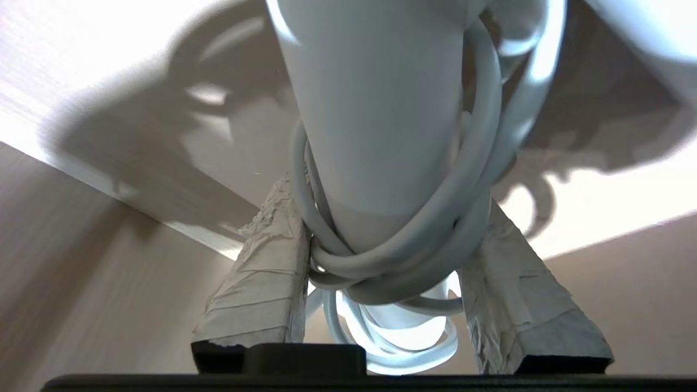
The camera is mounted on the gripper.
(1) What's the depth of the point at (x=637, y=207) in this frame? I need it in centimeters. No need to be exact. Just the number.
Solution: 15
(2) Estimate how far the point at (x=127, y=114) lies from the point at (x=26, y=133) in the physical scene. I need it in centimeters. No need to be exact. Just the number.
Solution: 4
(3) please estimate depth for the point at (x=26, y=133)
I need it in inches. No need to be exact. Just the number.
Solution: 5
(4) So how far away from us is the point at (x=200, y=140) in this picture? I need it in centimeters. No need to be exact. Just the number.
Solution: 13
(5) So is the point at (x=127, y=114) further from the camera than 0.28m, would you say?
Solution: Nope
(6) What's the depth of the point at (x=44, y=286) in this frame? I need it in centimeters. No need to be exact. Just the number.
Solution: 13
